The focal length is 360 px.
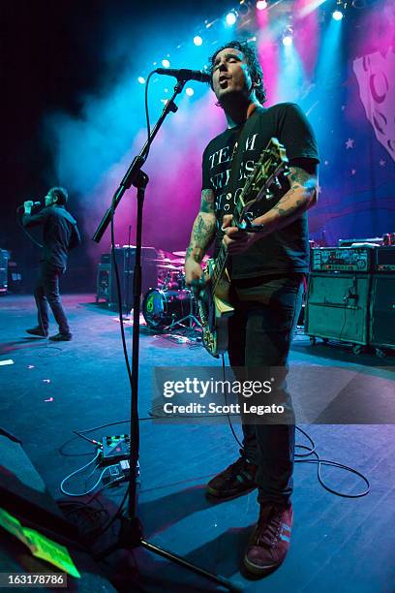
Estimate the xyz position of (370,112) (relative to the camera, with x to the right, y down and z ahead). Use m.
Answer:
(3.49, -3.71, 7.23)

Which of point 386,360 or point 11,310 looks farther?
point 11,310

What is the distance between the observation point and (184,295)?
20.3 feet

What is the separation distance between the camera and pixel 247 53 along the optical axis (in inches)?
68.2

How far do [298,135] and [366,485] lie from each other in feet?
5.79

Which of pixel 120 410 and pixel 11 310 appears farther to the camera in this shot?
pixel 11 310

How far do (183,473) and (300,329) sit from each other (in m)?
4.88

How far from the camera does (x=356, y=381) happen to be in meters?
3.64

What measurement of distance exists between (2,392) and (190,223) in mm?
10223

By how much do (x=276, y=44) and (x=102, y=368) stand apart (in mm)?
9443

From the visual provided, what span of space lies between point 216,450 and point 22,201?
1340 cm

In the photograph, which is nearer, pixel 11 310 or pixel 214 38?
pixel 11 310

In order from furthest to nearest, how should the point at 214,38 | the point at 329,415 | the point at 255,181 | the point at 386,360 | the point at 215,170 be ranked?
the point at 214,38, the point at 386,360, the point at 329,415, the point at 215,170, the point at 255,181

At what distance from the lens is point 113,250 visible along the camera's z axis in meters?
1.47

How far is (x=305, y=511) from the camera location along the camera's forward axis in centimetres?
168

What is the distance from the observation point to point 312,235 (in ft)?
27.0

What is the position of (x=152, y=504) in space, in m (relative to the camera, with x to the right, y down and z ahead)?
(-0.22, 1.00, 1.73)

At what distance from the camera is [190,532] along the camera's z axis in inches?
60.4

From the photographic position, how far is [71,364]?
4.09 meters

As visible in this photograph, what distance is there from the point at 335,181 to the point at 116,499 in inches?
308

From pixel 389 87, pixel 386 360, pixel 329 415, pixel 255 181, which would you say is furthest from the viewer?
pixel 389 87

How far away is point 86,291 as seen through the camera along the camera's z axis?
13891 mm

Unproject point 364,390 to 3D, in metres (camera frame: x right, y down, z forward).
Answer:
(1.56, 0.88, 3.34)
